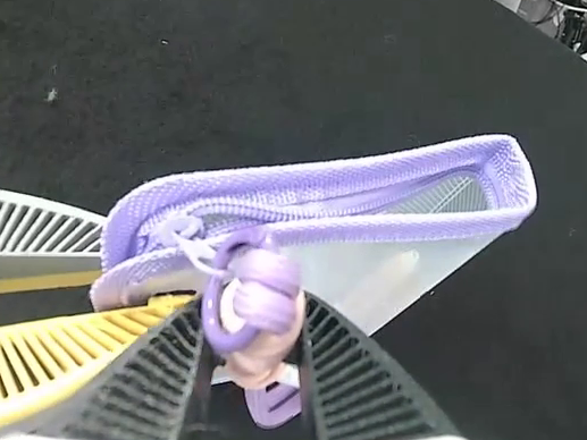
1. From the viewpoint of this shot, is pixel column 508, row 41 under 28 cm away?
No
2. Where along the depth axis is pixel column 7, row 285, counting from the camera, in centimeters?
~18.0 cm
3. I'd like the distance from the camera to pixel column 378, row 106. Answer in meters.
~0.408 m
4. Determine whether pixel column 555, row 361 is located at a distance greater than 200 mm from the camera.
Yes
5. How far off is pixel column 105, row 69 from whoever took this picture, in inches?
~14.7 in
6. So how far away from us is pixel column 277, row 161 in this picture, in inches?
~14.8 in
